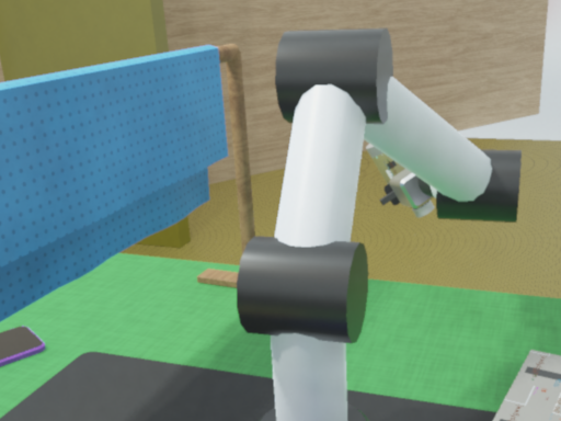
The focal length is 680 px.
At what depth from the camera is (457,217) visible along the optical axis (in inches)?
29.05

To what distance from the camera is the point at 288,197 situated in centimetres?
53.4

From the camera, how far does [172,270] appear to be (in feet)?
3.347

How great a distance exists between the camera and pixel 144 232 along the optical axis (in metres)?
0.740

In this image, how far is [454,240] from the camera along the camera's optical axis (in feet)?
9.445

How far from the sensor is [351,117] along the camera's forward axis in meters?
0.550

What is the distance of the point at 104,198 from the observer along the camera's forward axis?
2.051ft

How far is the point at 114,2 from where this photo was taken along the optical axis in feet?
8.963

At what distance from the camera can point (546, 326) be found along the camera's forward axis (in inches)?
30.85

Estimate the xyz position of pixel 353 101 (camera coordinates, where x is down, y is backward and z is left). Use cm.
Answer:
(-8.8, -55.5, -6.0)
